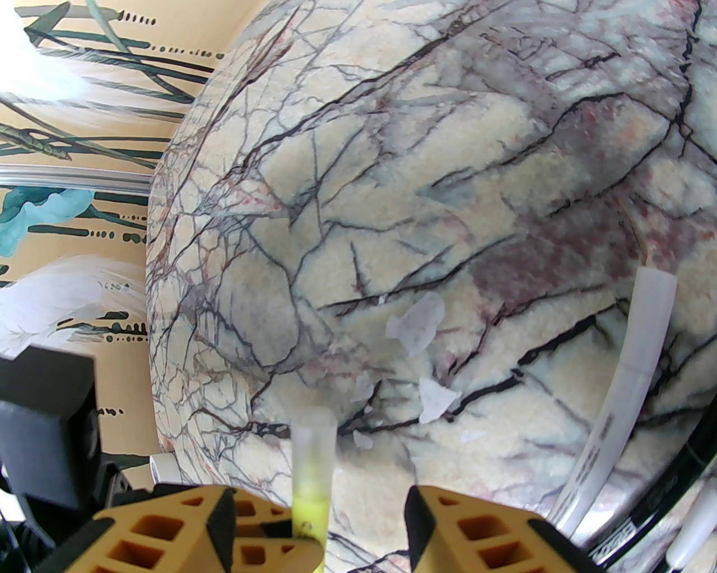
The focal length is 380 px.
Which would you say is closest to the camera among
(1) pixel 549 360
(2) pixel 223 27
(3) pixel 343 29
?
(1) pixel 549 360

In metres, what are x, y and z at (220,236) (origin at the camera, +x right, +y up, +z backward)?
(-0.099, 0.052, -0.354)

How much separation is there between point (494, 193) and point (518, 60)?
0.211 feet

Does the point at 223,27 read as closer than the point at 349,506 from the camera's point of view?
No

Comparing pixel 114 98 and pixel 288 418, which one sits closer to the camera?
pixel 288 418

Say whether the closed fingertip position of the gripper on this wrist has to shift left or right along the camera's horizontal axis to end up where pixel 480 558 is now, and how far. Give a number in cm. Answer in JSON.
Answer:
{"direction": "right", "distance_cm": 2.9}

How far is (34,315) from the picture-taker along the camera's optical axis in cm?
56.2

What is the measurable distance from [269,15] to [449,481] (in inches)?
16.66

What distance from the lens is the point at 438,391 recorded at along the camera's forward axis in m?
0.157

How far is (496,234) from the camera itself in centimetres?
13.7

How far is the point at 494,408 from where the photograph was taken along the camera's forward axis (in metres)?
0.134

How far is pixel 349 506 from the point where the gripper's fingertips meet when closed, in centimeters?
13.6

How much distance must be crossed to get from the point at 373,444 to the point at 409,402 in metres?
0.036

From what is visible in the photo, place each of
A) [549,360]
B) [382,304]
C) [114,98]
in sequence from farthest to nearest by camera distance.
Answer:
[114,98] > [382,304] > [549,360]

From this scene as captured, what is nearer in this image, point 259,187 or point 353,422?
point 353,422

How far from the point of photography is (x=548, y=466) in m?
0.111

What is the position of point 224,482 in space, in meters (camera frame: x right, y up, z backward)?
(-0.103, -0.202, -0.349)

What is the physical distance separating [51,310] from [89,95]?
410 mm

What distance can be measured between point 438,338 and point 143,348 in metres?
0.681

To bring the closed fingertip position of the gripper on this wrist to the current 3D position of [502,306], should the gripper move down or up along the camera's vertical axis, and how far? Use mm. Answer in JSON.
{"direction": "up", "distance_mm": 43}

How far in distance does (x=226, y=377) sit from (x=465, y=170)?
0.276 m

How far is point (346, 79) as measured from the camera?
0.212 metres

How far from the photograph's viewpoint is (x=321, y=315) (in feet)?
0.738

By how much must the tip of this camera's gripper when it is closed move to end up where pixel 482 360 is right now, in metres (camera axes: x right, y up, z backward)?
(0.062, 0.020, -0.051)

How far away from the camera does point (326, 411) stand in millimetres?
219

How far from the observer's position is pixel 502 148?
5.22 inches

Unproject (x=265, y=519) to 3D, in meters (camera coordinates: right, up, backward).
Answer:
(-0.025, -0.098, -0.137)
